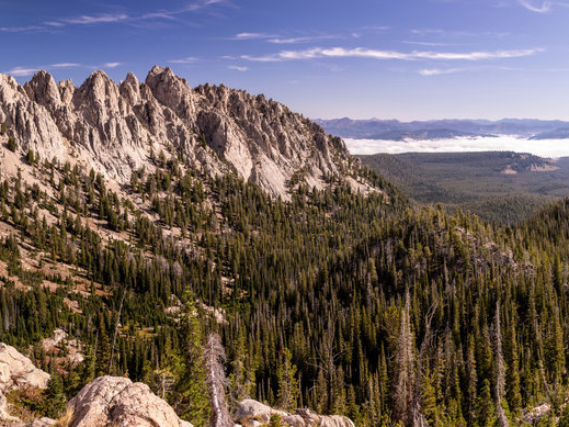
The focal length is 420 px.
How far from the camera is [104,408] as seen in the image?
1702cm

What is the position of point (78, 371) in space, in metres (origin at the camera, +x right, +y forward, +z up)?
(-26.64, 55.78, -20.53)

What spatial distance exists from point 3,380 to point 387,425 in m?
51.4

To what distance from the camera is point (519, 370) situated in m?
75.8

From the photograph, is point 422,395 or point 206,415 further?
point 422,395

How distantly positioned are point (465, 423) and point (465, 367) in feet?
52.6

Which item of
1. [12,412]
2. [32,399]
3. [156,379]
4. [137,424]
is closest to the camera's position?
[137,424]

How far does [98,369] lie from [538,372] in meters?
71.4

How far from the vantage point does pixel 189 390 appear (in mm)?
35100

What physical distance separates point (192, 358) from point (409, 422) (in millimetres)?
35924

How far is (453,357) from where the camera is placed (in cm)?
7577

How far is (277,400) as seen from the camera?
73.3 metres

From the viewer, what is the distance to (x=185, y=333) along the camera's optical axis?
3410 centimetres

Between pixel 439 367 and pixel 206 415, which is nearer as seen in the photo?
pixel 206 415

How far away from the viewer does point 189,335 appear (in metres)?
33.6

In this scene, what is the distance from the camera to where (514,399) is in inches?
2679

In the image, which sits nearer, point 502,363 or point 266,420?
point 266,420

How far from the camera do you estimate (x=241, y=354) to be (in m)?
77.8

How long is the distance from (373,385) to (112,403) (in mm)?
66659

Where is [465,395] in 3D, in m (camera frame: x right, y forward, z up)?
(32.03, 72.42, -32.12)

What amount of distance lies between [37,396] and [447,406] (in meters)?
62.4

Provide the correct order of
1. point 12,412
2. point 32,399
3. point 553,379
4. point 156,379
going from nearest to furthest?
point 12,412 → point 32,399 → point 156,379 → point 553,379

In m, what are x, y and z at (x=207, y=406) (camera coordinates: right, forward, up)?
(-5.98, 33.38, -15.24)
